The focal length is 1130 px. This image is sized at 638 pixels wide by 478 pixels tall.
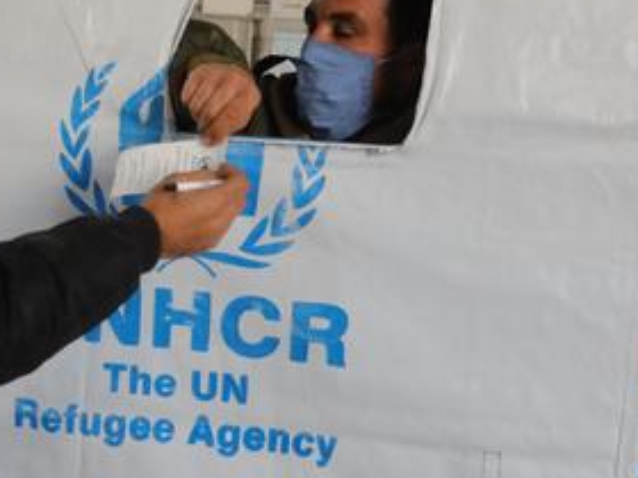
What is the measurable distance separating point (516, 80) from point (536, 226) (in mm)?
197

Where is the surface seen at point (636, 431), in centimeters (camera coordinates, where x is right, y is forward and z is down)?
(43, 154, 26)

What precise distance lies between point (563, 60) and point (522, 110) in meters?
0.08

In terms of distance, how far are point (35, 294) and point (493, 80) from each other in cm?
75

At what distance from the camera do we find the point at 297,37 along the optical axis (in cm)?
420

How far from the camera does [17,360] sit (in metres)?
1.02

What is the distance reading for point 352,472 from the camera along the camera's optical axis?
159cm

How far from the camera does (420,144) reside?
60.3 inches

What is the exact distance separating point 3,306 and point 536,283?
78cm

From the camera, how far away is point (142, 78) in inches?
61.3

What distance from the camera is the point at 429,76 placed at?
152 centimetres

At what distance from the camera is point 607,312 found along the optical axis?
1.53 metres

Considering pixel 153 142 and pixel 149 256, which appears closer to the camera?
pixel 149 256

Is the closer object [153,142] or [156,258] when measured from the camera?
[156,258]

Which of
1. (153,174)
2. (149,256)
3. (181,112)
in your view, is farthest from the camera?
(181,112)

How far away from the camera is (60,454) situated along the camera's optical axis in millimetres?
1635

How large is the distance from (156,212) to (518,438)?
0.66 meters

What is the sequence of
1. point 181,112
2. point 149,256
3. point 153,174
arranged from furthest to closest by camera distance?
1. point 181,112
2. point 153,174
3. point 149,256

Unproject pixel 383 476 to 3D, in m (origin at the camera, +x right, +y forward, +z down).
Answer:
(0.09, 1.59, 0.33)

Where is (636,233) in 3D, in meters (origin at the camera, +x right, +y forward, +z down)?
(0.42, 1.52, -0.01)

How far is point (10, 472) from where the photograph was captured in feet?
5.42

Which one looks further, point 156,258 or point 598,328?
point 598,328

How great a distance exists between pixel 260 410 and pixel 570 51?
65cm
